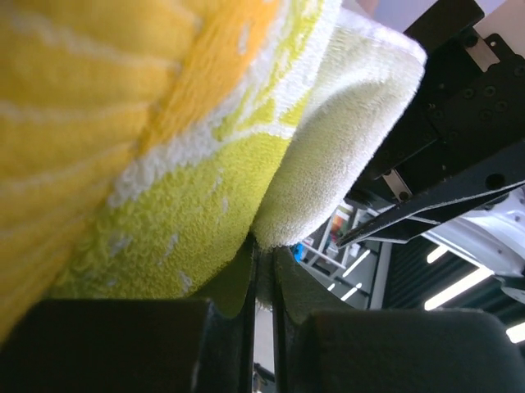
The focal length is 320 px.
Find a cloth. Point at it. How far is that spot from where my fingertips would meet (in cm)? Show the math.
Where the fingertips would meet: at (265, 242), depth ≈ 14.9 cm
Cloth: at (372, 65), depth ≈ 10.4 cm
Ahead = object depth - fingertip depth = 10.4 - 14.9 = -4.5 cm
Right of the fingertips ≈ 3.5 cm
Down from the fingertips ≈ -6.4 cm
Total distance = sqrt(ahead^2 + right^2 + down^2) = sqrt((-4.5)^2 + 3.5^2 + (-6.4)^2) = 8.6 cm
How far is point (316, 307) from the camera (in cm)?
7.4
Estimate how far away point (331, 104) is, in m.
0.113
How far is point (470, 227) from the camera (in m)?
0.414
